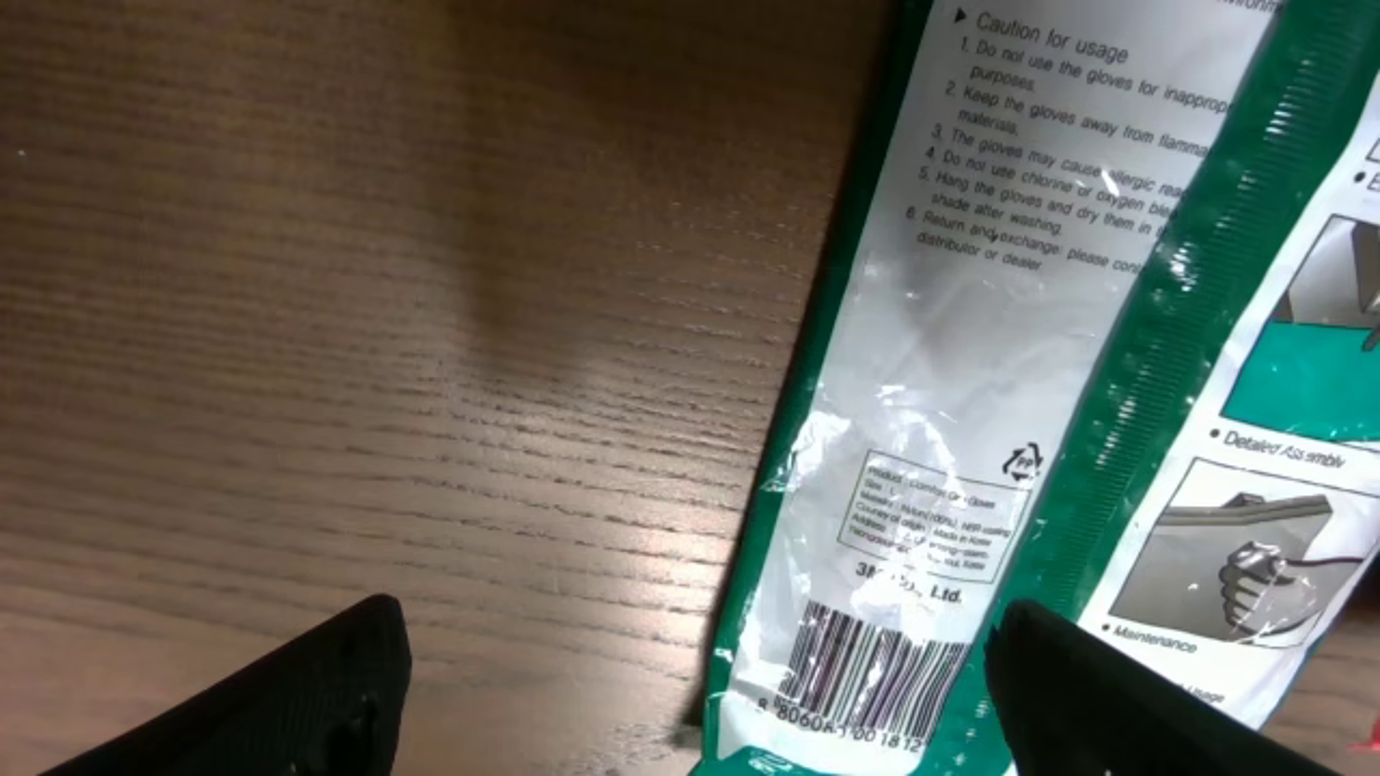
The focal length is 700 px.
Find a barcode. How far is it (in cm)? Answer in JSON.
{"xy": [870, 680], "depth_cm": 15.2}
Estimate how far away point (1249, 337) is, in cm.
12.4
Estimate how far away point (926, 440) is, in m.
0.14
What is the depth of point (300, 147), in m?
0.12
